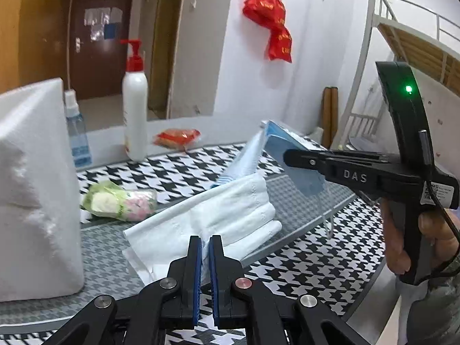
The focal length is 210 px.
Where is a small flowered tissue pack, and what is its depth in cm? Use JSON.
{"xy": [121, 200], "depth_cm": 23.1}
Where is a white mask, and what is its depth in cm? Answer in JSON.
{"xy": [220, 216], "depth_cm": 13.7}
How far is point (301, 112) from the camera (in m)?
1.87
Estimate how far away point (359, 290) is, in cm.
18.8
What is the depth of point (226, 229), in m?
0.14
